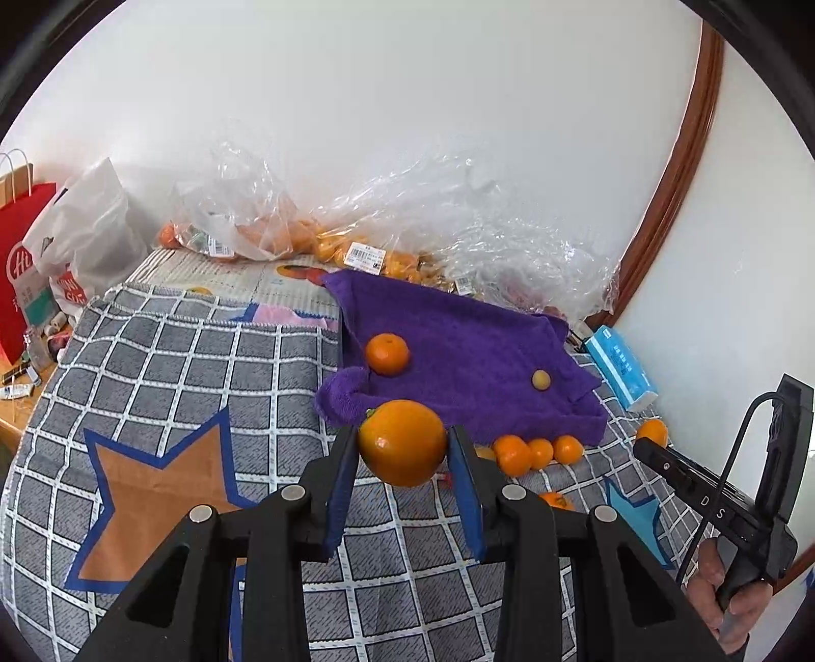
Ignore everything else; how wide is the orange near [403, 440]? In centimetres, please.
3.2
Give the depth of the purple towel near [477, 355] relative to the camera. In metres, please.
0.386
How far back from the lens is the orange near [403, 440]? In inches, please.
4.2
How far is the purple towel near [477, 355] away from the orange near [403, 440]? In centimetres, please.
29.7
